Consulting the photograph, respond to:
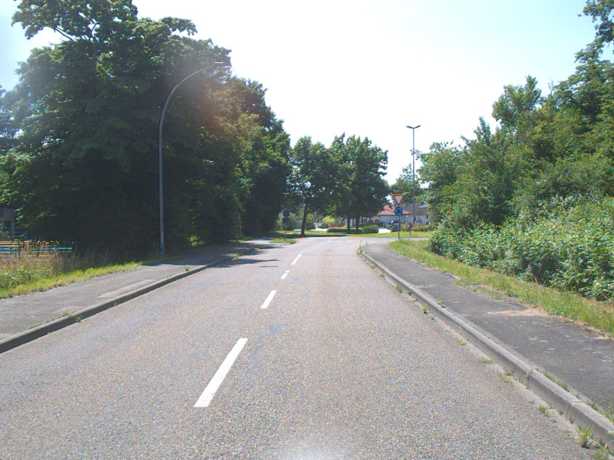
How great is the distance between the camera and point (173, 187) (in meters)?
34.4

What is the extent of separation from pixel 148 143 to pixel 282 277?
14.0 m

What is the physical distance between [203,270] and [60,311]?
10750 mm

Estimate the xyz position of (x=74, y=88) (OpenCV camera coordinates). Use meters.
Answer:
(-10.22, -5.92, 29.14)

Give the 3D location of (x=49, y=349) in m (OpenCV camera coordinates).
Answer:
(-3.25, 1.44, 8.41)

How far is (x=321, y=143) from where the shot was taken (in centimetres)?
7235

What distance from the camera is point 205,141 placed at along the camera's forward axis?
3571cm

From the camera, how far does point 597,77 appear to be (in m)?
40.8

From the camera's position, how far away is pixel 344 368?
22.5 feet

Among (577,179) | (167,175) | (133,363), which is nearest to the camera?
(133,363)

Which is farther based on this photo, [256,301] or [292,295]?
[292,295]

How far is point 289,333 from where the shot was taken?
9.03 meters

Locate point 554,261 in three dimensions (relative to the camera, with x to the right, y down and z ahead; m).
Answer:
(7.03, 0.84, 18.22)

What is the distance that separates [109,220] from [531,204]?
62.8 ft

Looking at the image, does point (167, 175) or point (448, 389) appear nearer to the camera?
point (448, 389)

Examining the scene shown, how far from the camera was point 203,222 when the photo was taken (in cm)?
4806

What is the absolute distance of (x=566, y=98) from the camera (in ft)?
130

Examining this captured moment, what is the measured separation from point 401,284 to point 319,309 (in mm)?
4339

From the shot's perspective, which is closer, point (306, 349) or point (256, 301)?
point (306, 349)

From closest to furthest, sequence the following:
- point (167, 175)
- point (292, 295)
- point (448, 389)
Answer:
point (448, 389)
point (292, 295)
point (167, 175)

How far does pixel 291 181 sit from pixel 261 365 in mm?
64168

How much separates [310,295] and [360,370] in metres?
6.84

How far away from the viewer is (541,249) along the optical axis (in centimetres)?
1911
